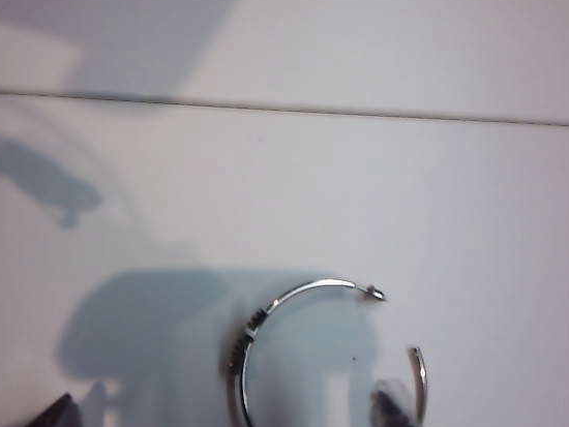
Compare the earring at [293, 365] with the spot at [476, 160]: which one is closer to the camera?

The earring at [293, 365]

